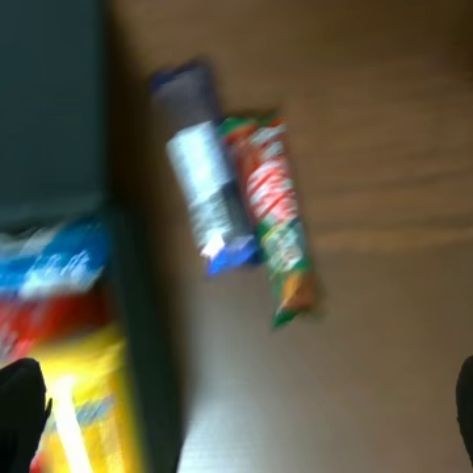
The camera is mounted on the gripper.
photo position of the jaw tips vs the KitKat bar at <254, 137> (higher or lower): Lower
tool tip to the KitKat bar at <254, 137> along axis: 8.3 in
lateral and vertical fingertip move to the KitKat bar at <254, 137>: Right 0.2 in; up 0.5 in
